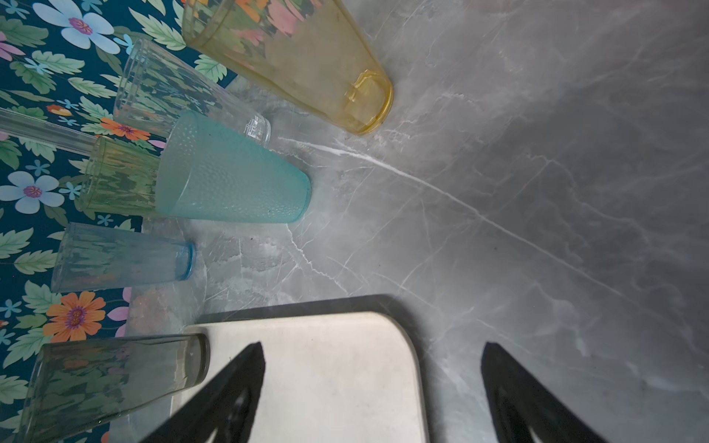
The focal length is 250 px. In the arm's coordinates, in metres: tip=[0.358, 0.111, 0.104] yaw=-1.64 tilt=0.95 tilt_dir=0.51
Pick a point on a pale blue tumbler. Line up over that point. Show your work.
Pale blue tumbler: pixel (222, 179)
Going straight down, the gripper lands at: (449, 328)
Offset right in the picture ≈ -0.130 m
Offset up in the picture ≈ 0.099 m
Picture right, in the arm's axes = (cos(yaw), sin(yaw)) = (cos(-1.64), sin(-1.64)) = (-0.069, -0.998)
Picture up, in the arm's axes = (-sin(yaw), cos(yaw)) = (0.998, -0.069)
Move = offset right × picture right + offset up × picture up = -0.130 × (-0.069, -0.998) + 0.099 × (0.998, -0.069) = (0.108, 0.123) m
Target = tip + move = (0.358, 0.111) + (0.108, 0.123) = (0.466, 0.234) m
Distance to move = √(0.108² + 0.123²) = 0.164 m
Lined up before moving (within 0.02 m)? 0.164 ≥ 0.02, so no
